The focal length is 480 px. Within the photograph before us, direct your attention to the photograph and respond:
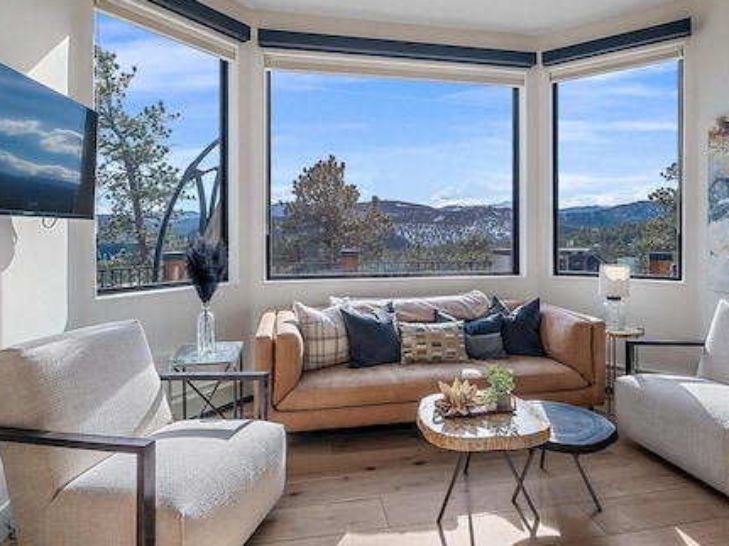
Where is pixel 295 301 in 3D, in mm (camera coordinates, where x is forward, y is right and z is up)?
(3971, -556, -225)

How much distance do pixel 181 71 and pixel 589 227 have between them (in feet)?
11.7

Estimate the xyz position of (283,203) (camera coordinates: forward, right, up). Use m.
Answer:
(4.08, -0.68, 0.59)

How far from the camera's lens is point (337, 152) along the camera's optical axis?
4.14m

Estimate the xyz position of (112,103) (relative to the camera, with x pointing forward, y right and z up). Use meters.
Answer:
(3.12, -1.61, 1.09)

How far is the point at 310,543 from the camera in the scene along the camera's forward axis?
2165mm

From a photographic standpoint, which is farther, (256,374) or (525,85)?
(525,85)

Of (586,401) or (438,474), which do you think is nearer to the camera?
(438,474)

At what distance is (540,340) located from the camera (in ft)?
11.8

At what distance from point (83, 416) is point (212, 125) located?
8.06ft

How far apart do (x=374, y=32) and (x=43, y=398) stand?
3.45 metres

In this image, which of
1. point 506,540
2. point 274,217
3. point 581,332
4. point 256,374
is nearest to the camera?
point 506,540

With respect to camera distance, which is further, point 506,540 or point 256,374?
point 256,374

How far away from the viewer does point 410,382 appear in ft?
10.0

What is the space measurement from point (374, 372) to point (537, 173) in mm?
2476

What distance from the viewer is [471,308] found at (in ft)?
12.4

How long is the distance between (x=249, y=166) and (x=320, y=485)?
2431mm

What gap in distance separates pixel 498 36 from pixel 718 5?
5.36 feet

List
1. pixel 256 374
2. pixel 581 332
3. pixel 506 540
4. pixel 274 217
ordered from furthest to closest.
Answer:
pixel 274 217, pixel 581 332, pixel 256 374, pixel 506 540

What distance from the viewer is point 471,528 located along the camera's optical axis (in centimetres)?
222

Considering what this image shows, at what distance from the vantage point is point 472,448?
2.01 m

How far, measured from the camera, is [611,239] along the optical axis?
4.07 metres

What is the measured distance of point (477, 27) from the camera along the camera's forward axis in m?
4.02
